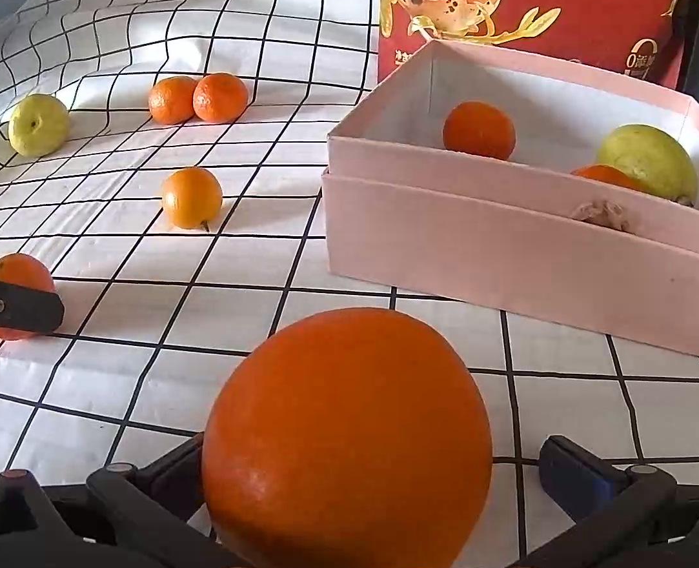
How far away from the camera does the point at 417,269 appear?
199 mm

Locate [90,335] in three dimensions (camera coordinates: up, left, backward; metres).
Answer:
(-0.021, 0.118, -0.196)

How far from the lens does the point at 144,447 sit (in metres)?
0.153

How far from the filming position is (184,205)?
0.239 meters

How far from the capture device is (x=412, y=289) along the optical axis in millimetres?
207

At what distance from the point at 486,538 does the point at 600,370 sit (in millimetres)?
85

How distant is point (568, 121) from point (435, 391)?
0.288m

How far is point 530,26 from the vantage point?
0.291 m

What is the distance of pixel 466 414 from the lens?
9.0 cm

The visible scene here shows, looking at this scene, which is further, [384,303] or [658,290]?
[384,303]

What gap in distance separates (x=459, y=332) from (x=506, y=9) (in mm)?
249

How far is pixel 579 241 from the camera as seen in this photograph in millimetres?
162

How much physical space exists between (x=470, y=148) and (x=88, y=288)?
8.96 inches

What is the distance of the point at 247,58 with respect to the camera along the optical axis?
0.391 meters

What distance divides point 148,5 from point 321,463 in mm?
485

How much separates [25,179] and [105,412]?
0.286 meters

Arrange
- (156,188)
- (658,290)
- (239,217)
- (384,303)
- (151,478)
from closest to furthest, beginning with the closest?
1. (151,478)
2. (658,290)
3. (384,303)
4. (239,217)
5. (156,188)

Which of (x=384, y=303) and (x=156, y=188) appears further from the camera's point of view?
(x=156, y=188)

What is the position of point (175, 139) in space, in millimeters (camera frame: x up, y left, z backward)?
(116, 138, -353)

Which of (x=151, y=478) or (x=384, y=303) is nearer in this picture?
(x=151, y=478)

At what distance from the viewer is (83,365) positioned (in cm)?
18.3

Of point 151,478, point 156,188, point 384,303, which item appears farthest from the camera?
point 156,188

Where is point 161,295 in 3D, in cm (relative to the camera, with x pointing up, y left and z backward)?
(-0.4, 8.8, -21.3)
